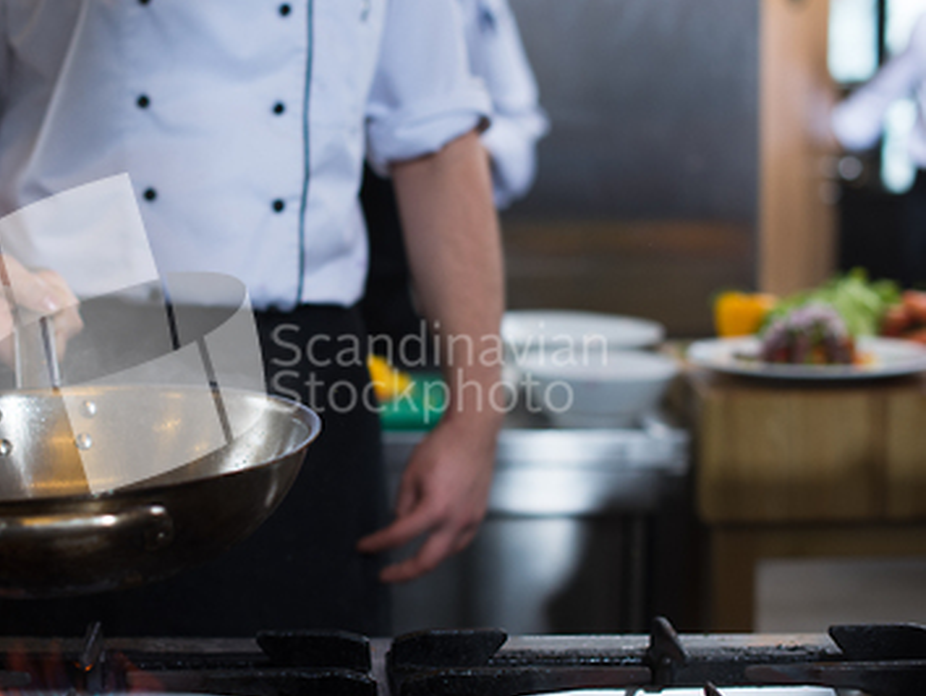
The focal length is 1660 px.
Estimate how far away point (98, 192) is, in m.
1.657
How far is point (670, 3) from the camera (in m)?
3.119
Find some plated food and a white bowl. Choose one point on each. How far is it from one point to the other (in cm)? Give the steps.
Plated food: pixel (806, 338), depth ≈ 226.8 cm
White bowl: pixel (595, 385), depth ≈ 211.7 cm
Difference across the image ≈ 32.4 cm
Depth difference = 226.8 − 211.7 = 15.1 cm
Straight-line distance = √(difference across the image² + depth difference²) = √(32.4² + 15.1²) = 35.7 cm
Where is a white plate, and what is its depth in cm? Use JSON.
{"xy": [579, 330], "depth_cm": 239.3}
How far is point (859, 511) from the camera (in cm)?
219.7
